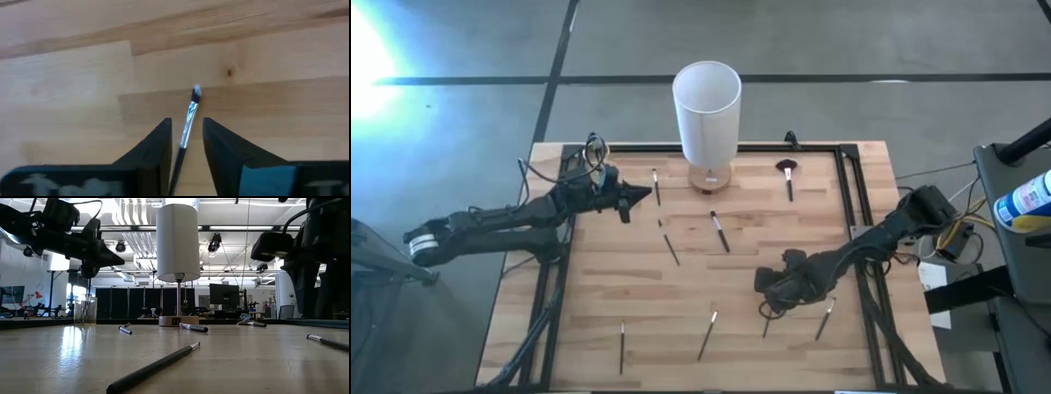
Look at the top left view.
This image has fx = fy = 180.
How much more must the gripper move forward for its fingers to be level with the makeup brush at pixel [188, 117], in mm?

Moving straight along its axis, the tool tip reaches the level of the makeup brush at pixel [188, 117] after 37 mm.

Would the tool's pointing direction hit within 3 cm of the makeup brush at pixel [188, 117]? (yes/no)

Yes

